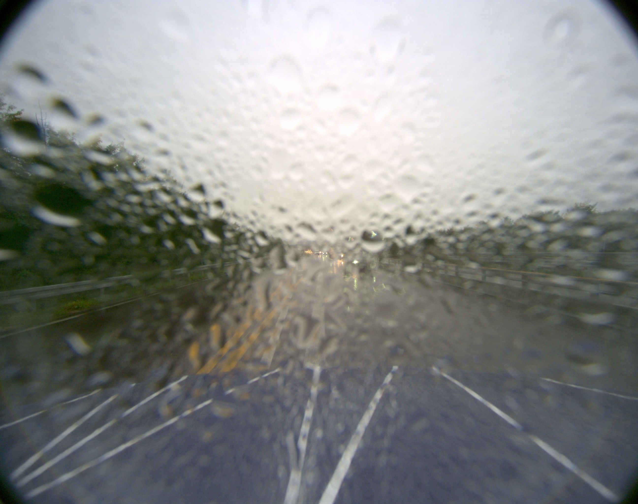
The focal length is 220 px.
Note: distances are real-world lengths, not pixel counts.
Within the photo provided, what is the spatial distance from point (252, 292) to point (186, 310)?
121 inches

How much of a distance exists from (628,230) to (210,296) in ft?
155

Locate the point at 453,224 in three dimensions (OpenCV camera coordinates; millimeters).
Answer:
(39895, -8887, 66941)

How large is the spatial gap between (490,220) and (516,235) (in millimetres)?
8107

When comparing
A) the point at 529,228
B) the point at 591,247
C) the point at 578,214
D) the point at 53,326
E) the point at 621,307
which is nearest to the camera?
the point at 621,307

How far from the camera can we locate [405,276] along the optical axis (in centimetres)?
1372

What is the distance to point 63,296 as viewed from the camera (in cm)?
653

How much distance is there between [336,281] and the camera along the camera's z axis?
41.3 feet

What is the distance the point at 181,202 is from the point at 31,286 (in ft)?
39.4

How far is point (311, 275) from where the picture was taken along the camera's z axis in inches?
608

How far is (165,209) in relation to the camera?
16562 mm

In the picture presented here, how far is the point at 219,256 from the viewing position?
1132 inches

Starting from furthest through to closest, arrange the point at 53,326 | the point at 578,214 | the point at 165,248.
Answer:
the point at 578,214
the point at 165,248
the point at 53,326

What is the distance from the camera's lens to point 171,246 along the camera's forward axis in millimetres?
17770

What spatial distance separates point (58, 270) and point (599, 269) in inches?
944

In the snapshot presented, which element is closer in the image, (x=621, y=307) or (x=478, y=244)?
(x=621, y=307)

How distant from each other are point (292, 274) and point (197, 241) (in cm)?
1143

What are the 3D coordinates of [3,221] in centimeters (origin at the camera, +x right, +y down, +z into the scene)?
(-1177, -121, 833)

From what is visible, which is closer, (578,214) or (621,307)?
(621,307)

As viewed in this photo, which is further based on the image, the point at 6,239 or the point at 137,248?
the point at 137,248

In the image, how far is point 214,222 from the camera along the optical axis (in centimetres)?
2614

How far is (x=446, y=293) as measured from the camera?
29.9 feet

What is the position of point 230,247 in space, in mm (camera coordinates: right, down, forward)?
(-13514, -1074, 33746)
